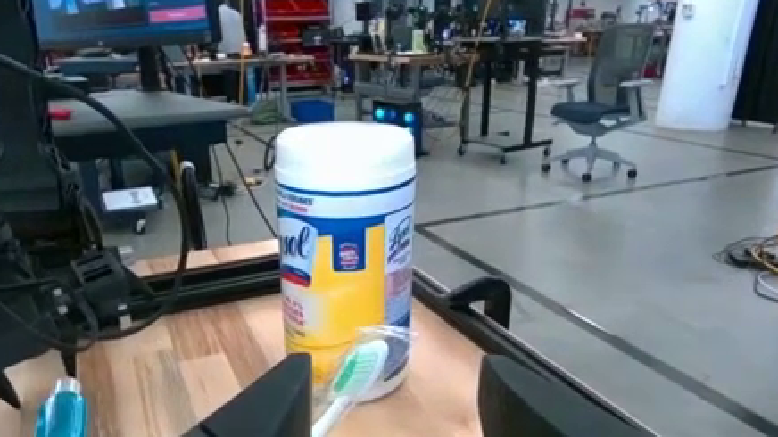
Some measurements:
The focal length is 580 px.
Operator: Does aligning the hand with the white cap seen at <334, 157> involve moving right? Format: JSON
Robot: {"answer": false}
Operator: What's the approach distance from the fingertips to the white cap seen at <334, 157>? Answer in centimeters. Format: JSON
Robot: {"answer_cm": 31.2}
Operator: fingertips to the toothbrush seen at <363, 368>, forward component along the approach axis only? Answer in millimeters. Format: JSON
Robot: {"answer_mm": 115}
